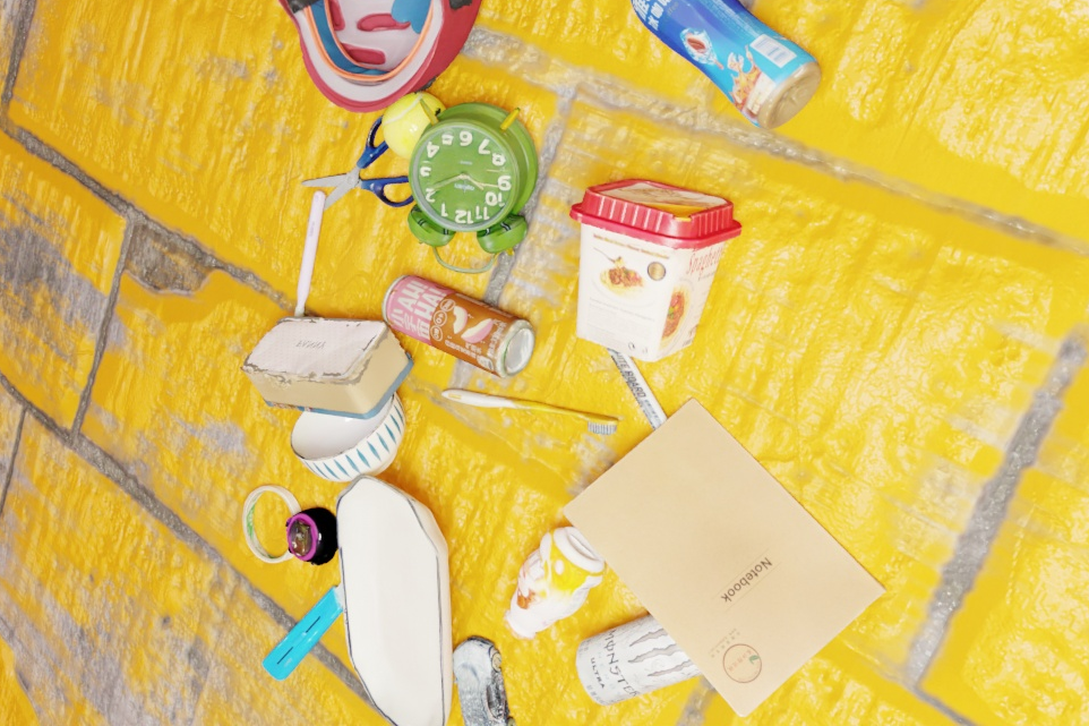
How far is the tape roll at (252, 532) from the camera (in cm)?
115.8
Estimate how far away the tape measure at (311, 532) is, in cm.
110.5
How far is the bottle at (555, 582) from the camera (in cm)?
91.8
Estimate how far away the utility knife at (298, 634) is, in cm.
112.0
